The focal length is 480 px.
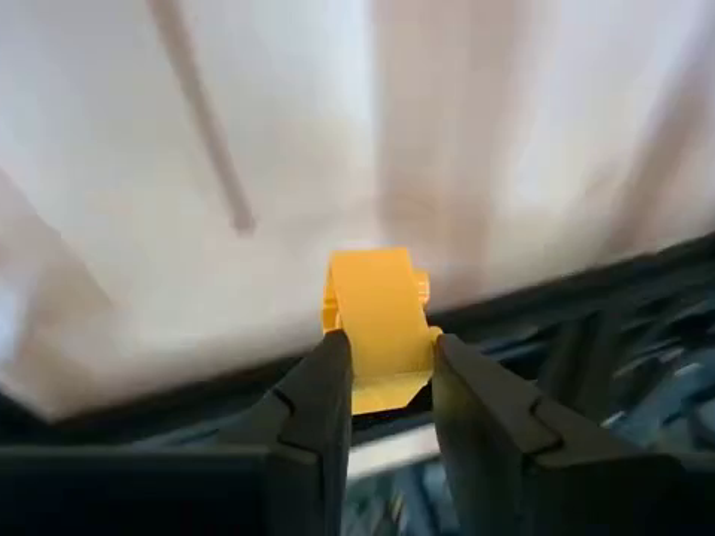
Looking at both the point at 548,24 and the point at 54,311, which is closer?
the point at 548,24

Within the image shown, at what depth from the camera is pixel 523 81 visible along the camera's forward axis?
0.415ft

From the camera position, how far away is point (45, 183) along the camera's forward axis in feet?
0.366

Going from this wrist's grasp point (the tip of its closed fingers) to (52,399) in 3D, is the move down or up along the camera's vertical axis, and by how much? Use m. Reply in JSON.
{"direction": "down", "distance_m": 0.030}

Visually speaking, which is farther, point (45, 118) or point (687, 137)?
point (687, 137)

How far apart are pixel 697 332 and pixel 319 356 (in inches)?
8.91

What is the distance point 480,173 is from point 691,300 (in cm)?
13.0

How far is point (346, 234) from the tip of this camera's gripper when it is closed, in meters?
0.054

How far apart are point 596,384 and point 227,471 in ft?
0.603

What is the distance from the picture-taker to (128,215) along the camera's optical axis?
0.125 meters

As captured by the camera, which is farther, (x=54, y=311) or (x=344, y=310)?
(x=54, y=311)

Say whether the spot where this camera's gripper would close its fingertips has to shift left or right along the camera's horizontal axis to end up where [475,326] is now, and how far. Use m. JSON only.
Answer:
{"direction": "right", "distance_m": 0.040}

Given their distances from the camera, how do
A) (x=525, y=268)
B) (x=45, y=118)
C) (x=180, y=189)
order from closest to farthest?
1. (x=45, y=118)
2. (x=180, y=189)
3. (x=525, y=268)

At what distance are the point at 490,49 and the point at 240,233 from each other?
0.268 ft

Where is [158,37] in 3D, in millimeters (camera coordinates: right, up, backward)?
(-40, 46, -95)

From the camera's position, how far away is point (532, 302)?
8.02 inches

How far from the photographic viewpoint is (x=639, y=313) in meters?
0.205

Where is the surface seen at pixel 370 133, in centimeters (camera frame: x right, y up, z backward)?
(0.3, 3.5, -12.6)

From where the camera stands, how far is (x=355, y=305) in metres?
0.113

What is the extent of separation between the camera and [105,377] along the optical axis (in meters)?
0.175

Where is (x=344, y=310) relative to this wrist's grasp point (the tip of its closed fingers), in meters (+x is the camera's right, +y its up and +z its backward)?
(-0.011, 0.009, -0.003)

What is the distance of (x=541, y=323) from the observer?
199mm

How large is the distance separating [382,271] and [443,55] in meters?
0.053

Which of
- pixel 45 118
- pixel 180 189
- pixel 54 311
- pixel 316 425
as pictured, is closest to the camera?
pixel 316 425

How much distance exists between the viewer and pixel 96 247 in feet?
0.426

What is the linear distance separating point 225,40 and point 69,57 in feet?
0.099

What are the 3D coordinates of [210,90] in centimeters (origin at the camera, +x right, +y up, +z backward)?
(-3.2, 3.9, -10.6)
